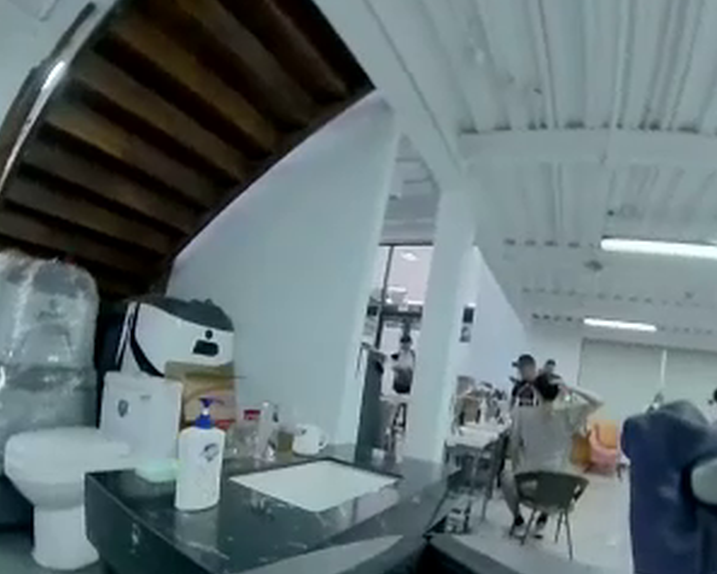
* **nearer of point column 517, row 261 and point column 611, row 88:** point column 611, row 88
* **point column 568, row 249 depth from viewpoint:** 3.6 m
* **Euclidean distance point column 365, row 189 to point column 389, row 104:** 0.6 m
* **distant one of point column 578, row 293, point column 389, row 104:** point column 578, row 293
